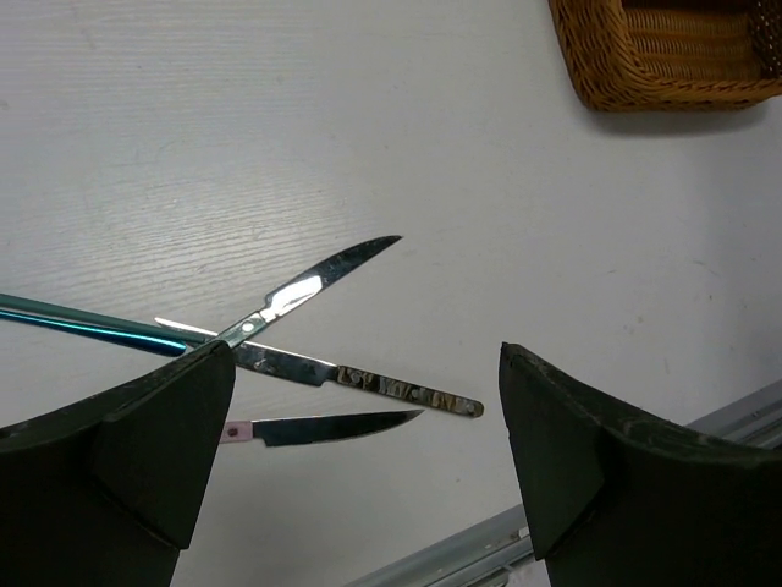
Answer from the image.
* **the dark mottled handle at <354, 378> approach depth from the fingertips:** 8.4 centimeters
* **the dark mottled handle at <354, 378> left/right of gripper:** left
